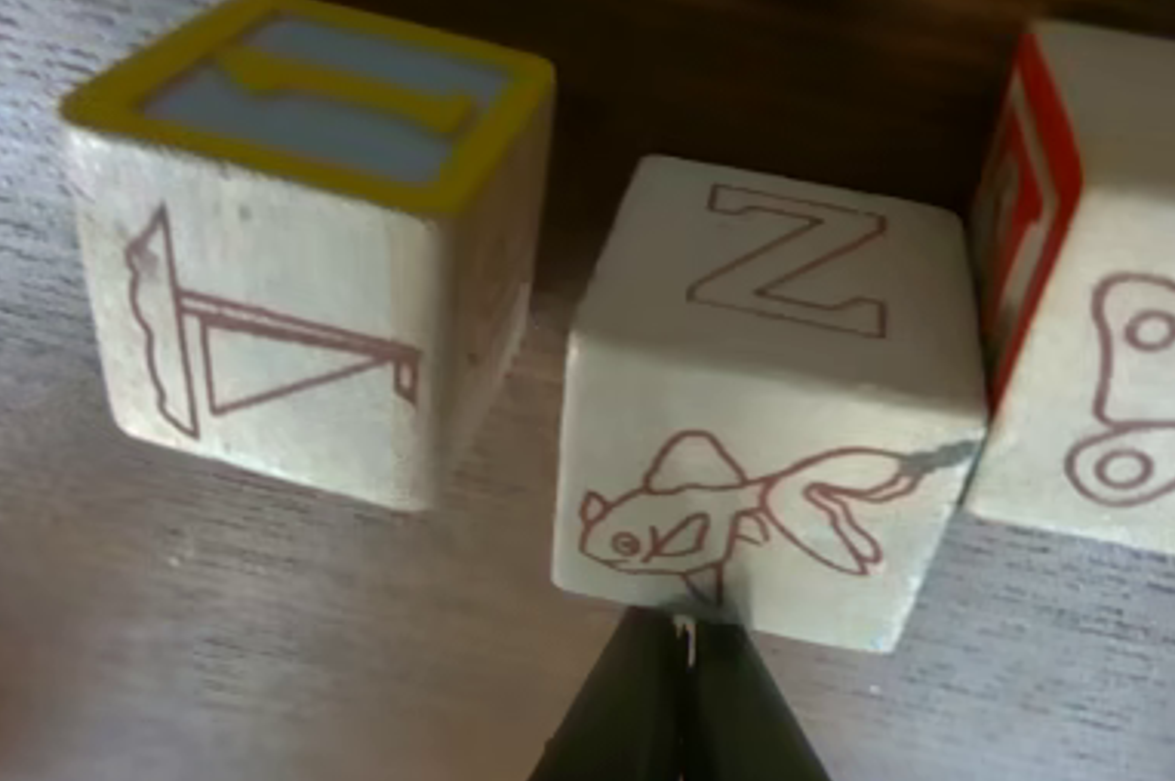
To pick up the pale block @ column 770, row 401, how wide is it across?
3.0 cm
